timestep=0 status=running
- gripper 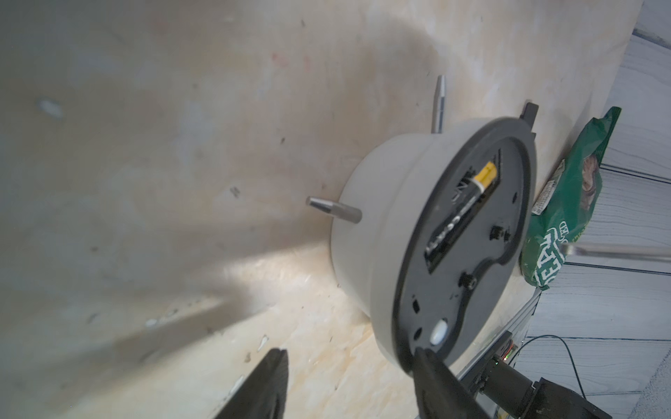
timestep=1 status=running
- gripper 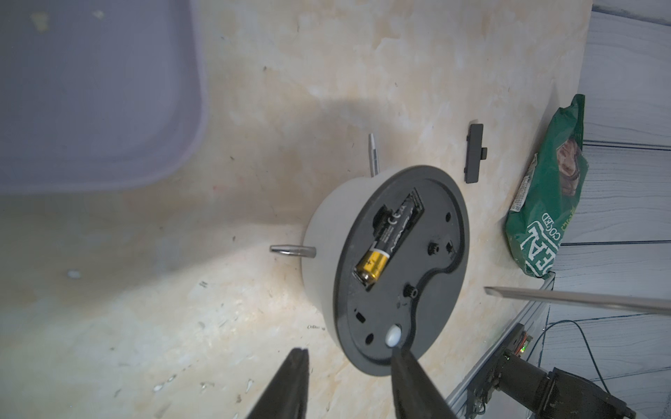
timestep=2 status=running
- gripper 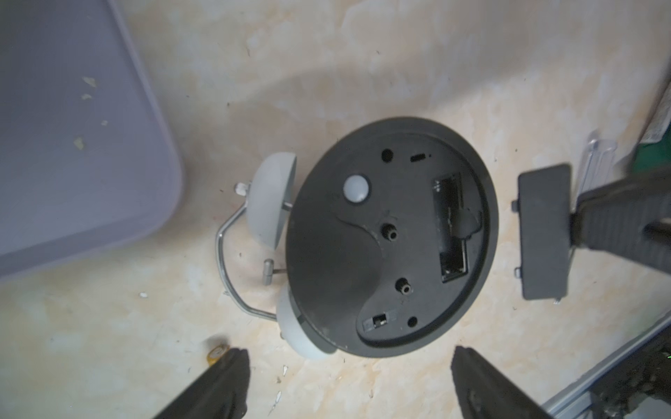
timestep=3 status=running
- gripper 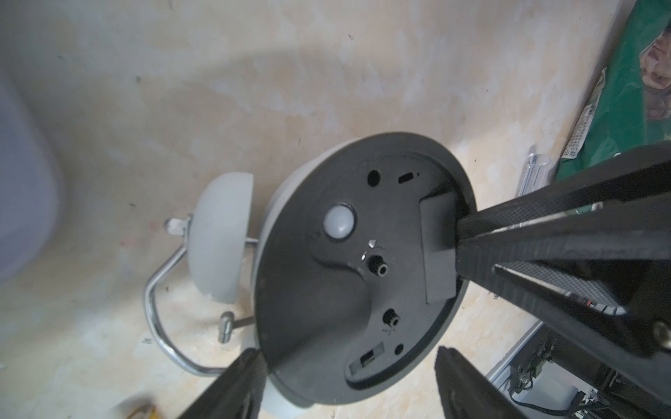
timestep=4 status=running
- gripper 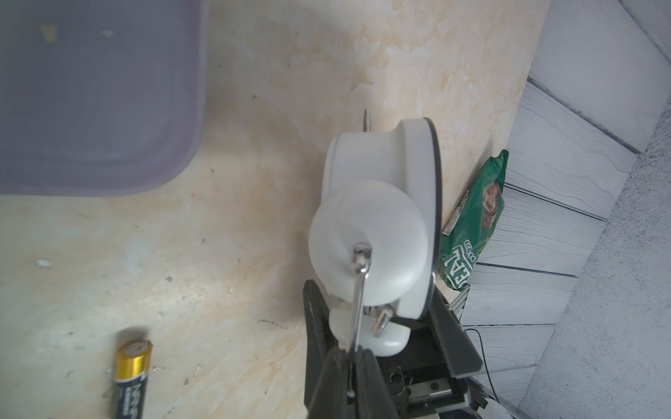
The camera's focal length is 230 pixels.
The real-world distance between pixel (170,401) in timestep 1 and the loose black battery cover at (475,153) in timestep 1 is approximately 30.0 cm.
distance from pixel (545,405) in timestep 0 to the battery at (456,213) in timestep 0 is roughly 43.1 cm
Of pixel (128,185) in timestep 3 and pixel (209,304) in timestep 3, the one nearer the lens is pixel (128,185) in timestep 3.
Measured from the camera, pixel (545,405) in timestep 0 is 33.6 cm away.
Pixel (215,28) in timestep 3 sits 9.3 cm from the camera.
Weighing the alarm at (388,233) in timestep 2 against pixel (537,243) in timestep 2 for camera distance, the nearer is pixel (537,243) in timestep 2.
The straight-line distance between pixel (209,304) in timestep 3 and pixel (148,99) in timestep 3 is 8.9 cm.
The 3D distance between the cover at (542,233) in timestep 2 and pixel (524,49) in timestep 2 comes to 16.2 cm.
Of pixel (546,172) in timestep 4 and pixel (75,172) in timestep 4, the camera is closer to pixel (75,172) in timestep 4.
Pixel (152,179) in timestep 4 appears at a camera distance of 10.8 cm.
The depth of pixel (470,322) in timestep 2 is 20.9 cm.
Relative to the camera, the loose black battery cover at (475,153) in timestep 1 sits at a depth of 24.5 cm.
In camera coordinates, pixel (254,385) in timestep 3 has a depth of 8.3 cm.
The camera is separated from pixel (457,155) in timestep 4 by 35.8 cm.
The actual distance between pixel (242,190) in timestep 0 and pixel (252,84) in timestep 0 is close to 3.4 cm.
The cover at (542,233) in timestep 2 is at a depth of 8.2 cm.
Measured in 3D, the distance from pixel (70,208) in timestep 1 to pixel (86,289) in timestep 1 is 3.1 cm.
